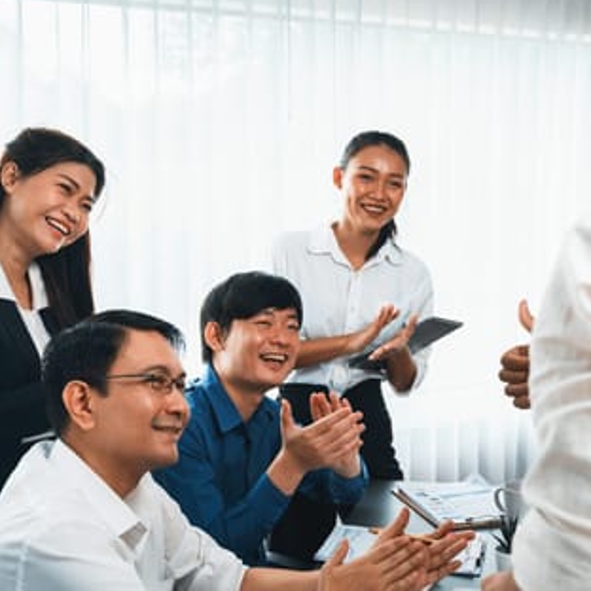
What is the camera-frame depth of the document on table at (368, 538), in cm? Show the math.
Edges: (324, 543), (482, 555)
Physical span across the view ≈ 30.1 cm
Span in pixels = sqrt((482 - 324)^2 + (555 - 543)^2) = 158 px
Focal length ≈ 820 px
Distance = focal length * physical span / span in pixels = 820 * 30.1 / 158 = 156.2 cm
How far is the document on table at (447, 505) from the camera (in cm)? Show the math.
Edges: (392, 493), (495, 493)
Physical span across the view ≈ 23.2 cm
Span in pixels = 495 - 392 = 103 px
Distance = focal length * physical span / span in pixels = 820 * 23.2 / 103 = 184.7 cm
